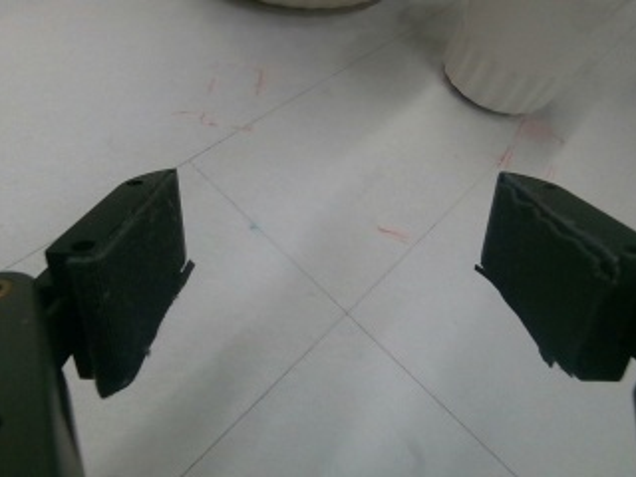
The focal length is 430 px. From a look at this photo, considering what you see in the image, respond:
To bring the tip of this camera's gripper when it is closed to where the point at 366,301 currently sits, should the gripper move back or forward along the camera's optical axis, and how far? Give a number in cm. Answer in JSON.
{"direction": "forward", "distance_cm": 5.5}

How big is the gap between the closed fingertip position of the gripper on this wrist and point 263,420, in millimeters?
70

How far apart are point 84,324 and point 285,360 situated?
0.08 m

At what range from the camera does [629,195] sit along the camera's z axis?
21.6cm

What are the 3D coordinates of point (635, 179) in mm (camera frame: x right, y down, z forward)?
(161, -30, 223)

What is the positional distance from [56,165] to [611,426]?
230 mm

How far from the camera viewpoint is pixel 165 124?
191 millimetres

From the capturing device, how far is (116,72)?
202 mm

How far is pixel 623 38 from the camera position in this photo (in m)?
0.29

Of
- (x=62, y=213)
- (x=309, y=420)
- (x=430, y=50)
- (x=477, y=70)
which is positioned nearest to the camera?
(x=309, y=420)

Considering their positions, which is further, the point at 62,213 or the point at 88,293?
the point at 62,213

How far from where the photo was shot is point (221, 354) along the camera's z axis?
0.14m

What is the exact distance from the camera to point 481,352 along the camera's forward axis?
0.16 m

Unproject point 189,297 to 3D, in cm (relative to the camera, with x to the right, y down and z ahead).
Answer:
(-4.6, 2.1, 15.2)

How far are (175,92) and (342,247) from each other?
0.11m

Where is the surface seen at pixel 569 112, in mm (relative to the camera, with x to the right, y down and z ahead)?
(140, -70, 242)

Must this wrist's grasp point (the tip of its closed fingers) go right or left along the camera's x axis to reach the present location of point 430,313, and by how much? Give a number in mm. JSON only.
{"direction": "right", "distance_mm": 41}

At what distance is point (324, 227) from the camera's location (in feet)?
0.58

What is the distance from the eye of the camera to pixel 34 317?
0.07 meters

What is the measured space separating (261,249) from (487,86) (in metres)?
0.14

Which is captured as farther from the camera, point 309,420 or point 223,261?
point 223,261

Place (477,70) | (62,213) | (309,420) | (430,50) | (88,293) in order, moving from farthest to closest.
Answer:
(430,50), (477,70), (62,213), (309,420), (88,293)

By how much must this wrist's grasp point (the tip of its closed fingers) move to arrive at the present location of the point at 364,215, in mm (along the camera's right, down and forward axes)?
(18, -5, 76)

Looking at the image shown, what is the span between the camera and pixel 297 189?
0.18 meters

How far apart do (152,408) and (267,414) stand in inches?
1.41

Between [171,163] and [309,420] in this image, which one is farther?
[171,163]

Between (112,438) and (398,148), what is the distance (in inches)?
6.49
